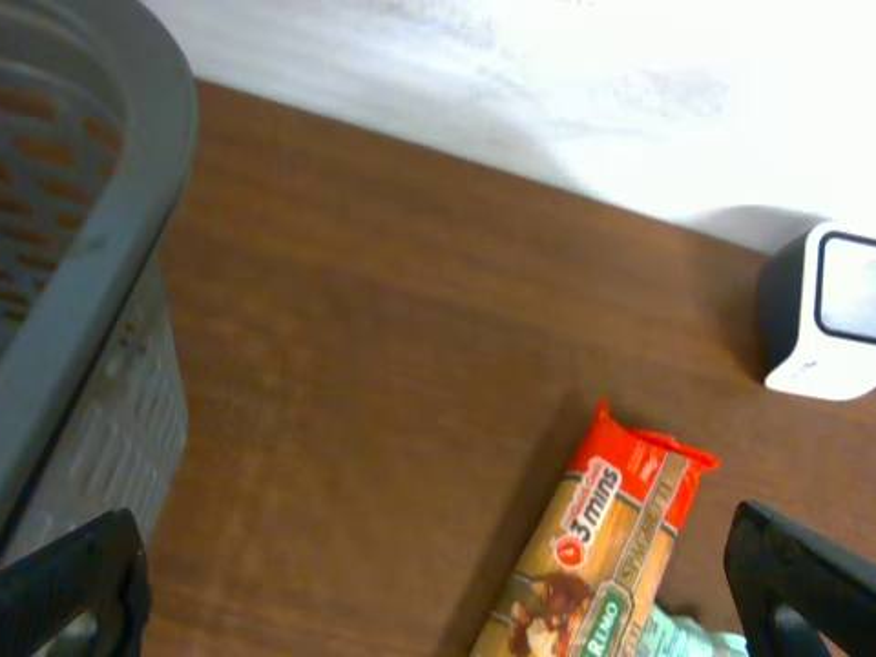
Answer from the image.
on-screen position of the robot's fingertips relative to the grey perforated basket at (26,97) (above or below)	below
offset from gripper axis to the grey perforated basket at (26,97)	left by 15 cm, up by 5 cm
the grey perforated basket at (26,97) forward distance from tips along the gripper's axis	16 cm
